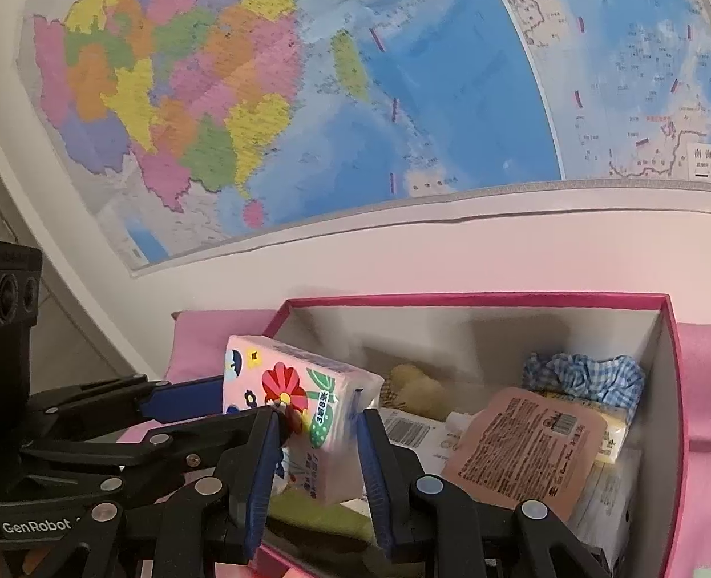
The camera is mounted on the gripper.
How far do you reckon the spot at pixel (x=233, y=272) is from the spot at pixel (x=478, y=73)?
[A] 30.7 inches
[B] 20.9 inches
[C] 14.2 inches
C

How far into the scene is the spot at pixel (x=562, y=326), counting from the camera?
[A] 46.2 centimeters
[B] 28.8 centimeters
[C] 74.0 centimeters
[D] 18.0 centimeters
D

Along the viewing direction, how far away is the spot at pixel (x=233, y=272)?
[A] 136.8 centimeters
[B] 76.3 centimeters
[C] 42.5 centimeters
C

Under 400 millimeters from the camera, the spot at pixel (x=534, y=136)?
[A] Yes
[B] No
A

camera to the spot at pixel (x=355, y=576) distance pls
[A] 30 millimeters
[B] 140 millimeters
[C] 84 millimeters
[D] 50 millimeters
B

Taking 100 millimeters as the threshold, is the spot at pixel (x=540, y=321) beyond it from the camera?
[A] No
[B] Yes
B

